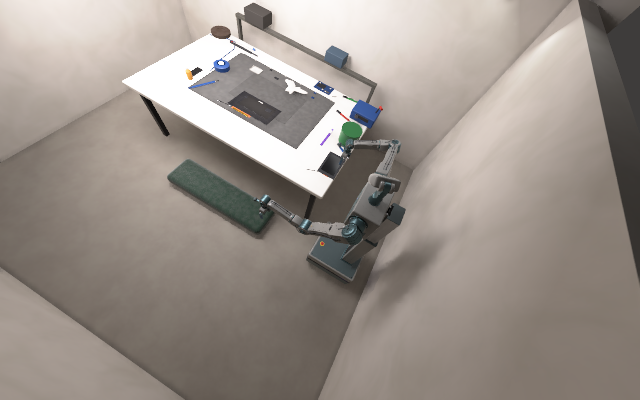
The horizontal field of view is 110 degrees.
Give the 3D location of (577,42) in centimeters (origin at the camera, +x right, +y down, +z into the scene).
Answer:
(141.7, -86.7, 125.1)

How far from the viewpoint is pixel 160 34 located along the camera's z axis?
3.143 metres

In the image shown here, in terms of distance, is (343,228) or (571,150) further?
(343,228)

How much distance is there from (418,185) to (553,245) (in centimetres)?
199.0

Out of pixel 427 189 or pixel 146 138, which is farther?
pixel 146 138

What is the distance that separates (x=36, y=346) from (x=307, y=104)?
2775mm

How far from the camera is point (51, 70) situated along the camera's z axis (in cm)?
239.0

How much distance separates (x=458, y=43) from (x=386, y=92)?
81.1cm

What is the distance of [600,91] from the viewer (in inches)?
36.83

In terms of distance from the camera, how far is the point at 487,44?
1962mm

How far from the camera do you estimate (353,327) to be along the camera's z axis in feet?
6.948

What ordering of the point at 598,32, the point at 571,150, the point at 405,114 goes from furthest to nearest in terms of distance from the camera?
the point at 405,114
the point at 598,32
the point at 571,150

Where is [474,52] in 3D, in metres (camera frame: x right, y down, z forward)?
(1.389, -1.326, 2.044)

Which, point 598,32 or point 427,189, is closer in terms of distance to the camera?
point 598,32

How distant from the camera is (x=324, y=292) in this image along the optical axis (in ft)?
7.810

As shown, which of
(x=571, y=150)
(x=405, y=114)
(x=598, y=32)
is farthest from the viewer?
(x=405, y=114)

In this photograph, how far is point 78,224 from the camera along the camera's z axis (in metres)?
2.267

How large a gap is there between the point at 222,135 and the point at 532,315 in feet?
7.714

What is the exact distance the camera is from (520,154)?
1183 millimetres

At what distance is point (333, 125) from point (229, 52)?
5.158ft

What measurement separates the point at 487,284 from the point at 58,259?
332.5cm

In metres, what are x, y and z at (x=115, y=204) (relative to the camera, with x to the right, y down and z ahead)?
(-2.175, 0.048, 2.417)

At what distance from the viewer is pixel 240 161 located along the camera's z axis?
9.619 ft
